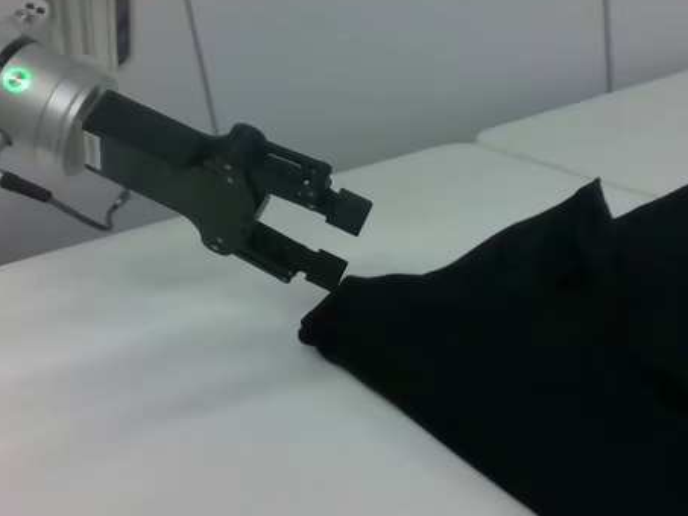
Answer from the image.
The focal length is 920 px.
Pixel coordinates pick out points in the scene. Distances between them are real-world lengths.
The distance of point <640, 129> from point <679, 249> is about 269 mm.
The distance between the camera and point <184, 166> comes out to 452 mm.
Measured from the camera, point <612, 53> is 920 mm away.
